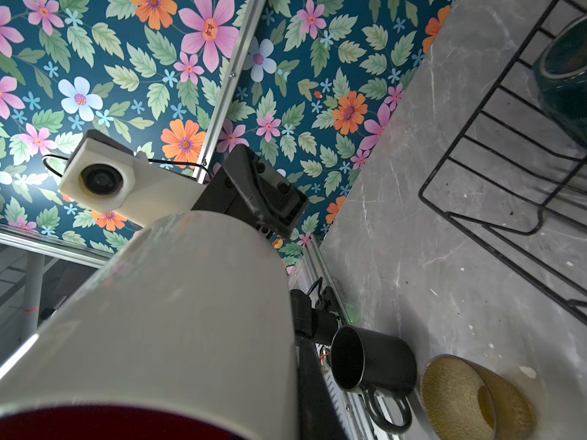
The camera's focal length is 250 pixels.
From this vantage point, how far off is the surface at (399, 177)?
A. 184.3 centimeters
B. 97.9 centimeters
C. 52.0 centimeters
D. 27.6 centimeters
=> C.
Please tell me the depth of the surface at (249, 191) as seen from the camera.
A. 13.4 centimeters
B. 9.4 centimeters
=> A.
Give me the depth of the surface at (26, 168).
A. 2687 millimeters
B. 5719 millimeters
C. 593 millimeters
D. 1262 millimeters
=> C.
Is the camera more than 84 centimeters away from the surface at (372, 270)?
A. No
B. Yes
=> A.
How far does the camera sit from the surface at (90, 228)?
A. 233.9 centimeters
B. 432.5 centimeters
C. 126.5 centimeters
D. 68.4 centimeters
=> D.
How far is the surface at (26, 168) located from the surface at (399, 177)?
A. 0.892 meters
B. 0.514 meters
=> A.
